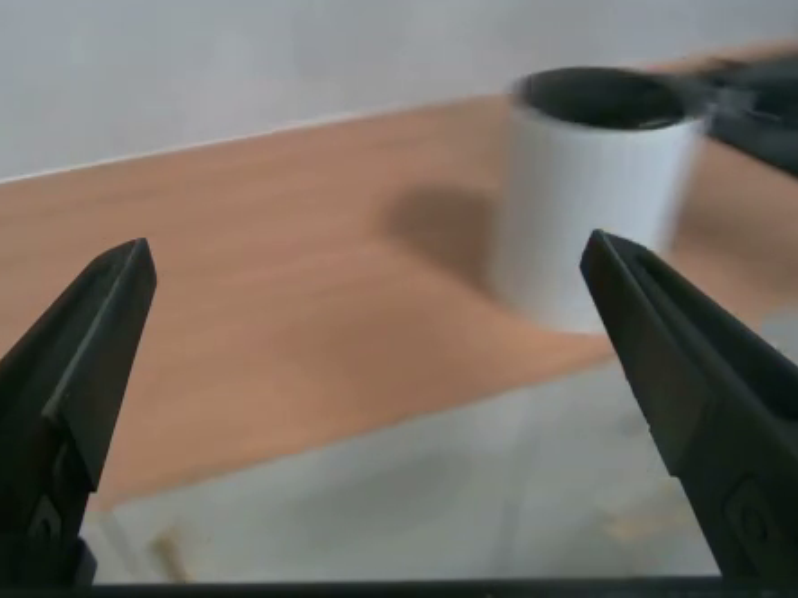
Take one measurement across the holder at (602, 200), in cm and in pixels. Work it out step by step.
Actual span ≈ 13.8 cm
Edge pixels: (507, 186), (676, 211)
Apparent span = √((676 - 507)² + (211 - 186)²) = 171 px
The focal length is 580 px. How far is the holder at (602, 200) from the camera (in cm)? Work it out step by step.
Depth = focal length × actual span / apparent span = 580 × 13.8 / 171 = 46.8 cm
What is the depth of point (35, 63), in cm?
79.8
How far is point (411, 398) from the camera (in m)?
0.498
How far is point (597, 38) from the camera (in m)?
1.057
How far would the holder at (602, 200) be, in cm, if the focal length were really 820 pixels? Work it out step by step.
Depth = focal length × actual span / apparent span = 820 × 13.8 / 171 = 66.2 cm
